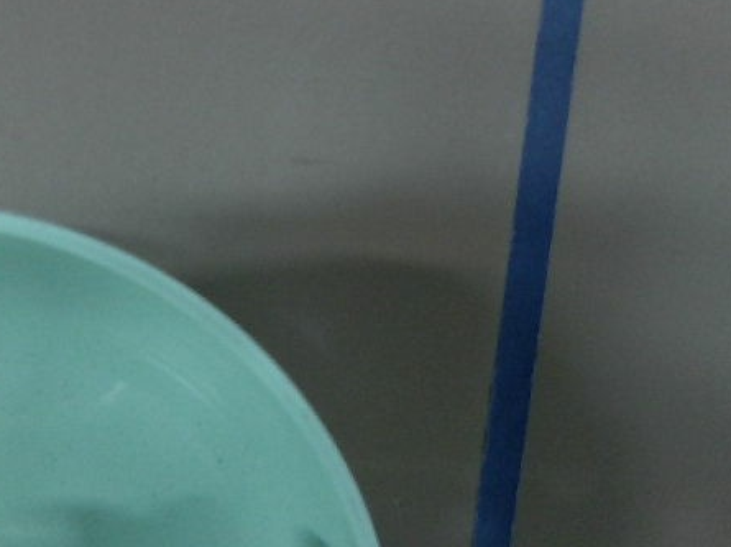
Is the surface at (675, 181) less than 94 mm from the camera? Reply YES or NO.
NO
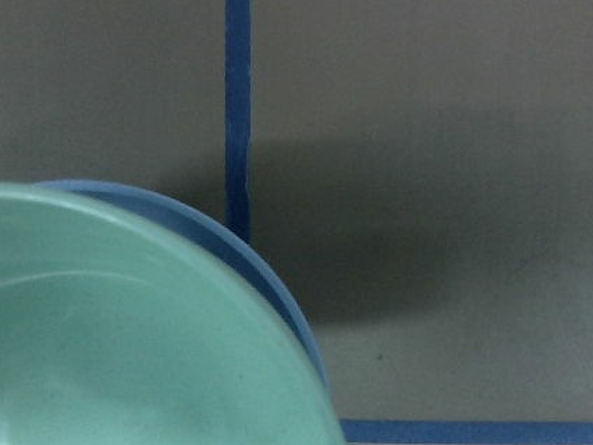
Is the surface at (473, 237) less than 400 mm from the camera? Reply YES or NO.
YES
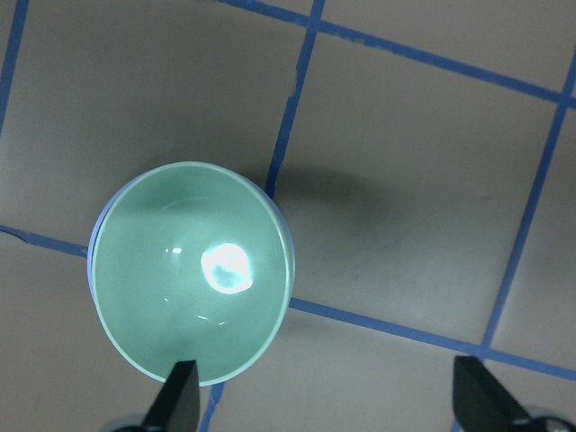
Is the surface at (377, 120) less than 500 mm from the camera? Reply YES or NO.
YES
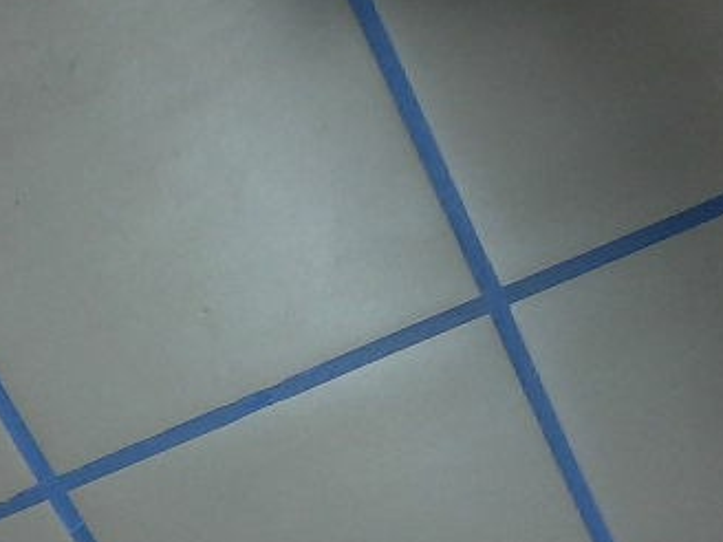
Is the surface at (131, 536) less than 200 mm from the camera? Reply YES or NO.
NO
